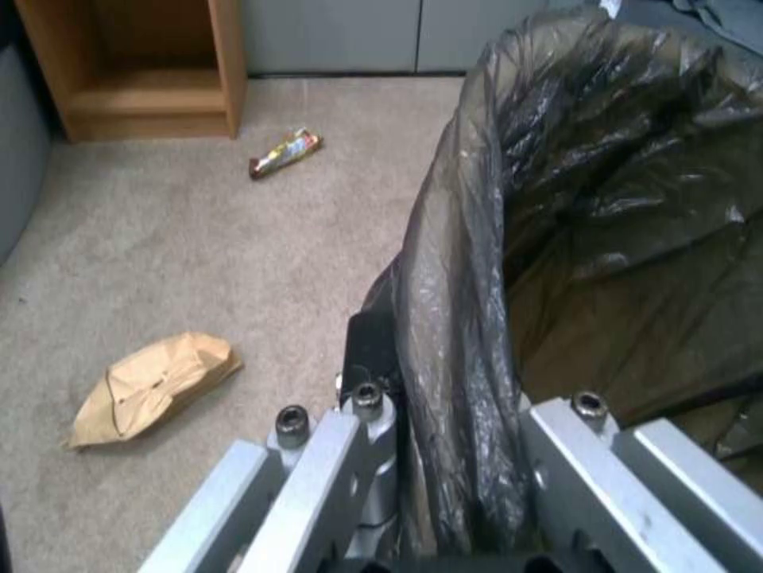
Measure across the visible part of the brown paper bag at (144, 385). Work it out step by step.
Actual size ≈ 9.7 cm
Edge pixels: (126, 357), (165, 418)
Size in pixels = √((165 − 126)² + (418 − 357)²) = 72 px
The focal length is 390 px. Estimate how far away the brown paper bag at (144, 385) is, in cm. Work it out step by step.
Depth = focal length × actual size / size in pixels = 390 × 9.7 / 72 = 52.5 cm
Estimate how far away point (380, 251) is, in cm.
79.2
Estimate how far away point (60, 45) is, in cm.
91.2
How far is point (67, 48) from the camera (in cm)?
93.5
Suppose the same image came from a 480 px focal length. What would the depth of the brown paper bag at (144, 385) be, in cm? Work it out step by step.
Depth = focal length × actual size / size in pixels = 480 × 9.7 / 72 = 64.7 cm
